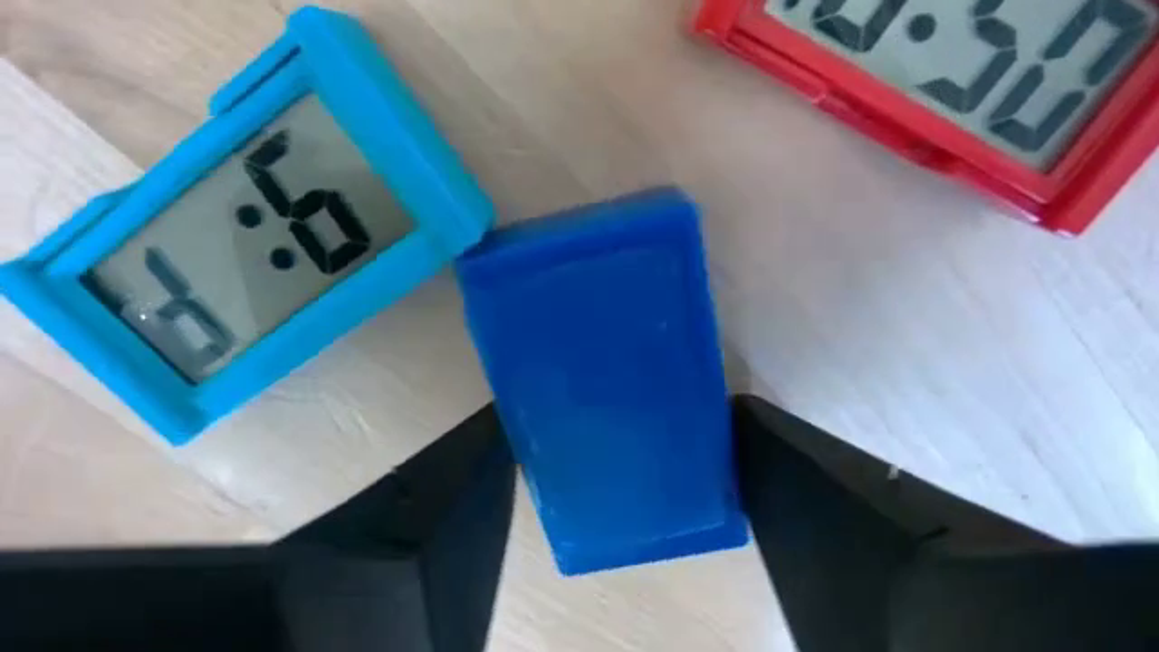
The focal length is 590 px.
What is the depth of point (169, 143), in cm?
9.0
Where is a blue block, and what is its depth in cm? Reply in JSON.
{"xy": [585, 279], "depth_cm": 8.4}
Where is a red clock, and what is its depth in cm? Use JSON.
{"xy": [1000, 87], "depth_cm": 7.9}
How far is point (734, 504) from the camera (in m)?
0.099
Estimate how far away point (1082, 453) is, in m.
0.119
